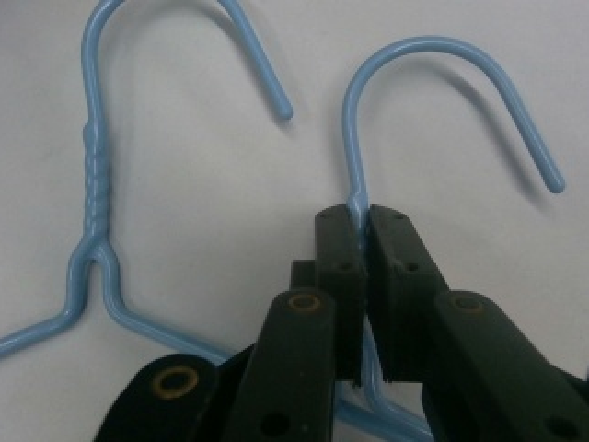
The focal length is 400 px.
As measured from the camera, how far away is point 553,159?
11.2cm

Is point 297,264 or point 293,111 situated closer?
point 297,264

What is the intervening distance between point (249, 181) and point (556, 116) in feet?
0.307

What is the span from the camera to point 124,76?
0.125m

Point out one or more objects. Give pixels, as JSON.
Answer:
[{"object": "light blue wire coat hanger", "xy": [427, 45]}]

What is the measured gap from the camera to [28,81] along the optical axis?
12.7cm

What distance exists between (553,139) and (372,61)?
5.8 centimetres

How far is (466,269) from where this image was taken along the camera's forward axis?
0.109 metres

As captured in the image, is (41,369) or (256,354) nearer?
(256,354)

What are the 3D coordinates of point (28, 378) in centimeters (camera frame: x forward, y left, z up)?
(11.2, 7.1, -4.2)

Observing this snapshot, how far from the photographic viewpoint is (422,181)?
0.372ft

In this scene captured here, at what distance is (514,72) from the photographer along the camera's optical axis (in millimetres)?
117

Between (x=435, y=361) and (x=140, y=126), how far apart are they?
0.337 ft

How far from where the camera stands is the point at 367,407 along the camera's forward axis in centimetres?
10.5

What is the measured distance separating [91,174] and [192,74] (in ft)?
0.136

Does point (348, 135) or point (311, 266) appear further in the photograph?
point (348, 135)

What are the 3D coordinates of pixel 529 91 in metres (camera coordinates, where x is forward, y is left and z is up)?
(0.116, -0.071, 0.039)

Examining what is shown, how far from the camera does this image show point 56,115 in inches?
4.89
